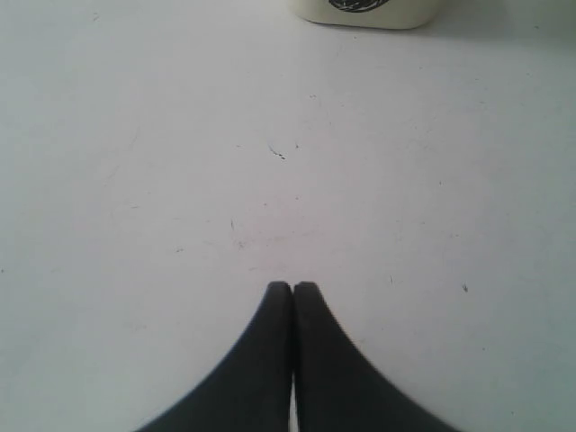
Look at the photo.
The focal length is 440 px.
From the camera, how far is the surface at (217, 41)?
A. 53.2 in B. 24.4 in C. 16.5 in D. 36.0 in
C
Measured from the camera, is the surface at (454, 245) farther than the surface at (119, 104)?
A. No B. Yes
A
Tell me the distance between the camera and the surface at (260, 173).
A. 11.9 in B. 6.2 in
A
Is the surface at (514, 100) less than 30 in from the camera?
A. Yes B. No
A
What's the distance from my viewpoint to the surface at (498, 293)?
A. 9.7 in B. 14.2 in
A
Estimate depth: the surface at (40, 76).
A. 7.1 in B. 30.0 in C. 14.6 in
C
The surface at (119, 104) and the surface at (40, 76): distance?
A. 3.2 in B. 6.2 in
A
